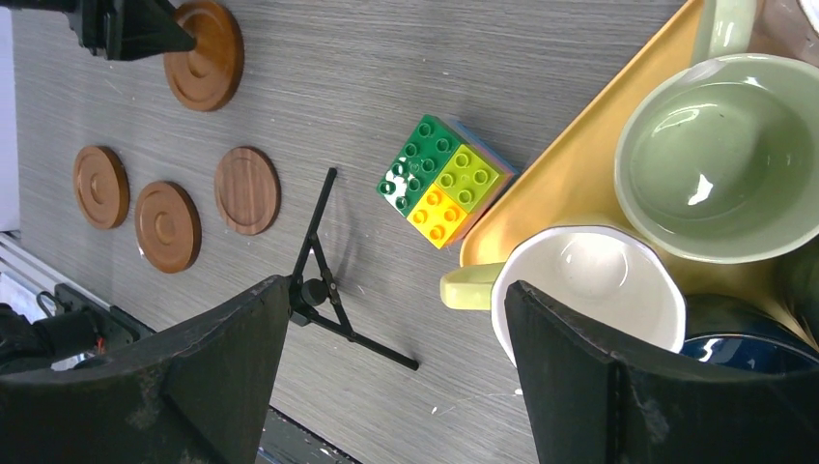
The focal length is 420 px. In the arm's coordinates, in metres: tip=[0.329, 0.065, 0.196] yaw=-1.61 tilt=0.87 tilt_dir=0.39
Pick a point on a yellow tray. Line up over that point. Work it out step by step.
Yellow tray: pixel (564, 188)
Where the gripper would land: (507, 237)
Gap right in the image ≈ 0.040 m
Gap up in the image ≈ 0.037 m
Image right, in the arm's axes = (cos(yaw), sin(yaw)) = (cos(-1.61), sin(-1.61)) = (-0.039, -0.999)
Image up, in the arm's axes = (-sin(yaw), cos(yaw)) = (0.999, -0.039)
Move = gap right × image right + gap up × image up = 0.040 × (-0.039, -0.999) + 0.037 × (0.999, -0.039) = (0.035, -0.041) m
Target = tip + move = (0.329, 0.065) + (0.035, -0.041) = (0.364, 0.024) m
Distance to move = √(0.035² + (-0.041)²) = 0.054 m
Already lined up (within 0.02 m)? 0.054 ≥ 0.02, so no
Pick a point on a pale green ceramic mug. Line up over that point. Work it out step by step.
Pale green ceramic mug: pixel (718, 157)
Where the gripper would land: (507, 237)
Gap right in the image ≈ 0.125 m
Gap up in the image ≈ 0.054 m
Image right, in the arm's axes = (cos(yaw), sin(yaw)) = (cos(-1.61), sin(-1.61)) = (-0.039, -0.999)
Image up, in the arm's axes = (-sin(yaw), cos(yaw)) = (0.999, -0.039)
Move = gap right × image right + gap up × image up = 0.125 × (-0.039, -0.999) + 0.054 × (0.999, -0.039) = (0.049, -0.127) m
Target = tip + move = (0.329, 0.065) + (0.049, -0.127) = (0.378, -0.062) m
Distance to move = √(0.049² + (-0.127)²) = 0.136 m
Already lined up (within 0.02 m)? 0.136 ≥ 0.02, so no
